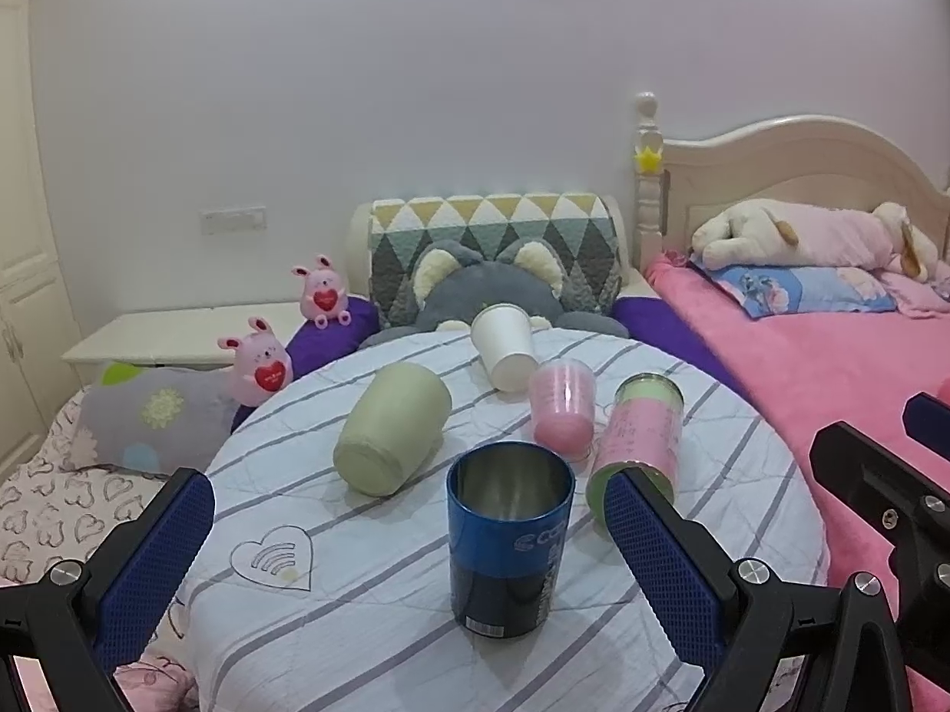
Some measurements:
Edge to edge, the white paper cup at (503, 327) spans 0.057 meters.
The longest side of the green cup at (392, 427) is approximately 0.118 meters.
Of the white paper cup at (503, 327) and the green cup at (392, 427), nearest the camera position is the green cup.
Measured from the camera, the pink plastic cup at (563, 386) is 0.389 meters away.
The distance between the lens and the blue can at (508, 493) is 0.244 meters.
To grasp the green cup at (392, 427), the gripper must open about 0.071 meters.
